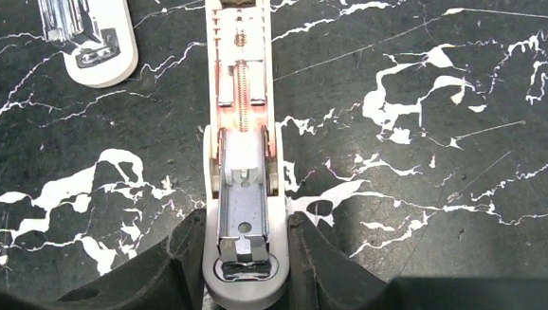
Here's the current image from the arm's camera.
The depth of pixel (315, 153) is 163 mm.
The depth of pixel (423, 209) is 156 mm.
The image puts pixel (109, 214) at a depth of 169 mm.
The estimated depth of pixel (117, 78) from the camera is 169 mm.
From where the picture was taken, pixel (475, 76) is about 159 mm away.
